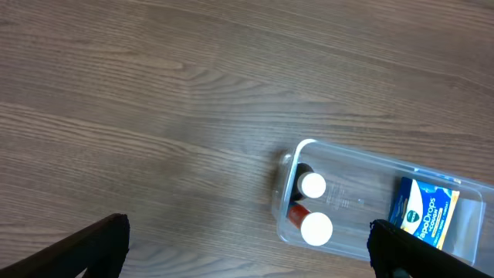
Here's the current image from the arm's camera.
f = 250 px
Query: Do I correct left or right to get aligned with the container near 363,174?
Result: Right.
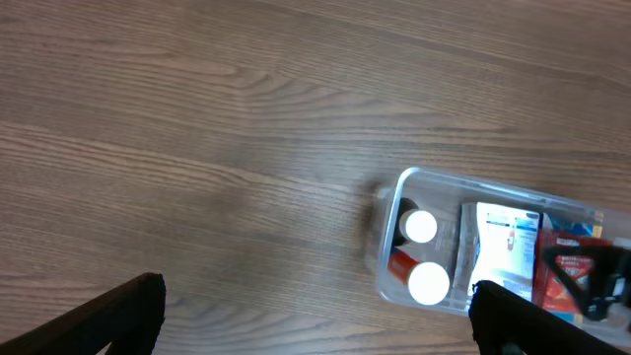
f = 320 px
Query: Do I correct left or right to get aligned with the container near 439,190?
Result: Right.
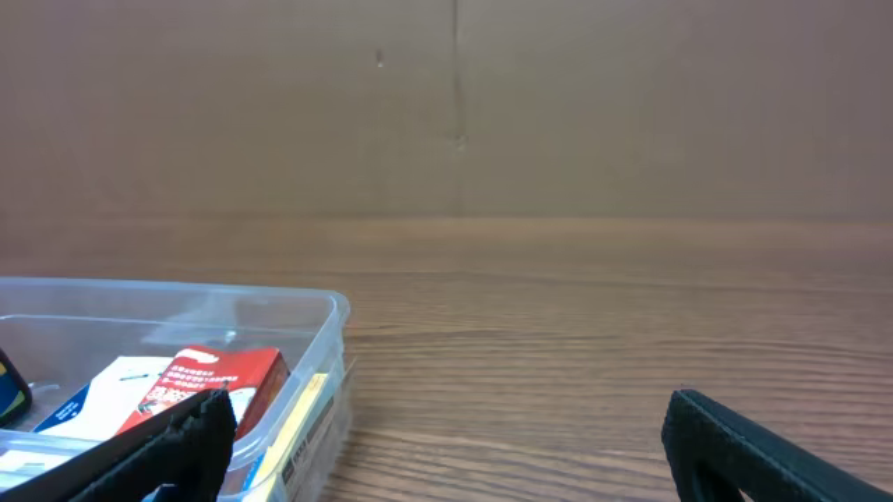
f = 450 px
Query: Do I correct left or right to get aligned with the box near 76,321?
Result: Left.
